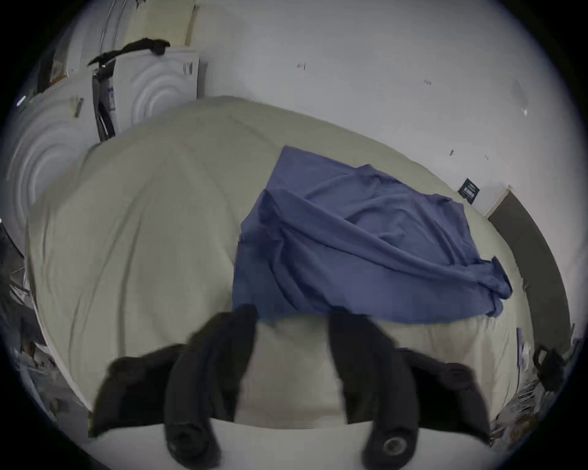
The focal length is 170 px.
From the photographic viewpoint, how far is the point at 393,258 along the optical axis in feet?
0.64

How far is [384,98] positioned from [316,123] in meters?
0.44

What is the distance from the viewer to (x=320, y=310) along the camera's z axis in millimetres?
144

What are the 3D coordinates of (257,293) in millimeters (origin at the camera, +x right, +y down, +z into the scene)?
(-32, 50, 143)

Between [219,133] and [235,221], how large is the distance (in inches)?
12.02

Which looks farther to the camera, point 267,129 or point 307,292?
point 267,129

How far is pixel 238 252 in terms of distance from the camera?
17.9 cm

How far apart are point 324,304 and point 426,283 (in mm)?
165

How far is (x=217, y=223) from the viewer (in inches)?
7.74

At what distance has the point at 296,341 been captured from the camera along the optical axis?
0.453 feet

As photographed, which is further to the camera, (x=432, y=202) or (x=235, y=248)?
(x=432, y=202)

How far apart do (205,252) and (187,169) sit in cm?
17.3

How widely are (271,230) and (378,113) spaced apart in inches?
36.79

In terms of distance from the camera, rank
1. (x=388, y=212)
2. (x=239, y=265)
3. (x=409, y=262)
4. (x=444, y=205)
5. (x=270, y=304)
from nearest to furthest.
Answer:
(x=270, y=304) < (x=239, y=265) < (x=409, y=262) < (x=388, y=212) < (x=444, y=205)

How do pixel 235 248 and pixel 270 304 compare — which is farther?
pixel 235 248

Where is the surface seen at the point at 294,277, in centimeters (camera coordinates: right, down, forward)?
(0.0, 3.9, 15.9)

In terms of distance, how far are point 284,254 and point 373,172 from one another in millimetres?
302

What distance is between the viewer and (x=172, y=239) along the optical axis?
169 mm

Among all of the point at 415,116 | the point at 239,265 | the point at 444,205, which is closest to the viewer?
the point at 239,265

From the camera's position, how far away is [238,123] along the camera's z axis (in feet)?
1.40

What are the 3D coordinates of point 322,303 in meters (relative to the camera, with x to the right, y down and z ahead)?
(0.025, 0.062, 0.149)

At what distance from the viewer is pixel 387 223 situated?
26.1 centimetres

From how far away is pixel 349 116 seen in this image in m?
0.75
